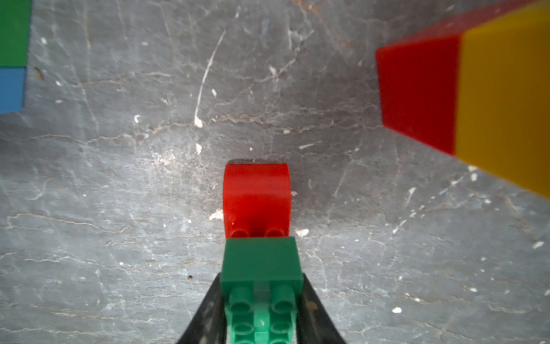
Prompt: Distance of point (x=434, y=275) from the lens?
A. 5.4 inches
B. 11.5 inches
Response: A. 5.4 inches

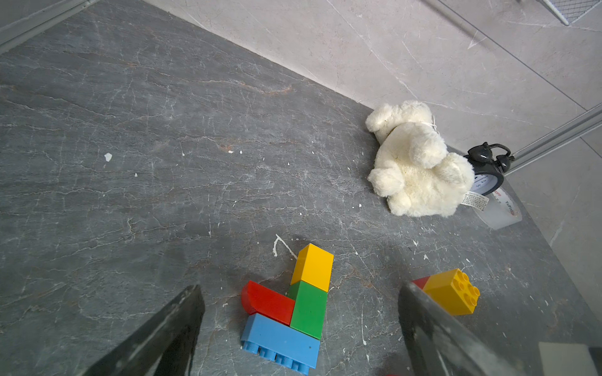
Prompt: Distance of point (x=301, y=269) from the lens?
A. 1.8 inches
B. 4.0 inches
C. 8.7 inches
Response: C. 8.7 inches

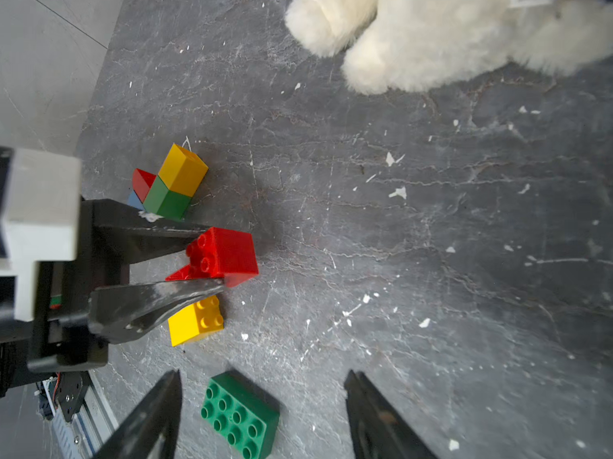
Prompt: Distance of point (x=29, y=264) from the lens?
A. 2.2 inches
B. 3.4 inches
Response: B. 3.4 inches

